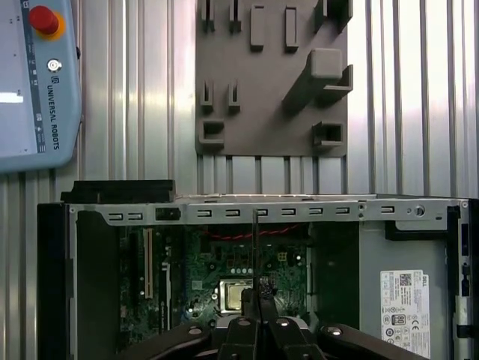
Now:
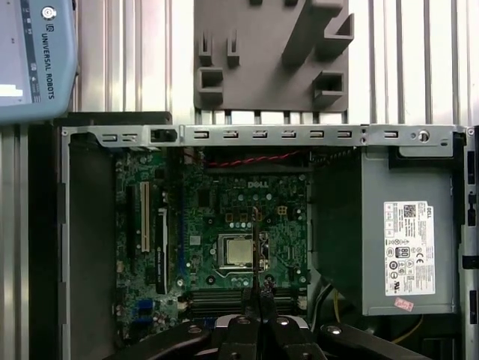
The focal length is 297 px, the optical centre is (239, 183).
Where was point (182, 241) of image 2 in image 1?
[184, 287]
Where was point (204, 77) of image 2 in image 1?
[206, 127]
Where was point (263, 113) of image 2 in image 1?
[263, 158]
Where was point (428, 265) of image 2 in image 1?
[423, 332]
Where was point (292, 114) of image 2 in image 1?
[292, 158]
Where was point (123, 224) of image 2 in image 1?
[126, 270]
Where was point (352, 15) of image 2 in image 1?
[350, 66]
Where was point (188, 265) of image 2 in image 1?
[190, 310]
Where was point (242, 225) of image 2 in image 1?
[243, 271]
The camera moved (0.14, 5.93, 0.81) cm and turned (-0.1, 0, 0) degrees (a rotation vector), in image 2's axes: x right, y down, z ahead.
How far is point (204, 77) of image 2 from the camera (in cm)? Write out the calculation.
Match in image 1: (206, 127)
Lens distortion: small
Corrected for the turn = (206, 127) rotated by (0.1, 0, 0) degrees = (206, 126)
Shift in y = 126 - 77 = 49 px
Pixels from centre = 126 - 183 = -57 px
Depth = (focal length × move down - pixels from centre × move ahead) / shift = (297 × 5.93 - (-57) × 0.81) / 49 = (1761.21 - (-46.17)) / 49 = 1807.38 / 49 = 36.9 cm
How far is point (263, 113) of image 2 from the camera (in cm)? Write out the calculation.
Match in image 1: (263, 158)
Lens distortion: small
Corrected for the turn = (263, 158) rotated by (0.1, 0, 0) degrees = (263, 157)
Shift in y = 157 - 113 = 44 px
Pixels from centre = 157 - 183 = -26 px
Depth = (focal length × move down - pixels from centre × move ahead) / shift = (297 × 5.93 - (-26) × 0.81) / 44 = (1761.21 - (-21.06)) / 44 = 1782.27 / 44 = 40.5 cm
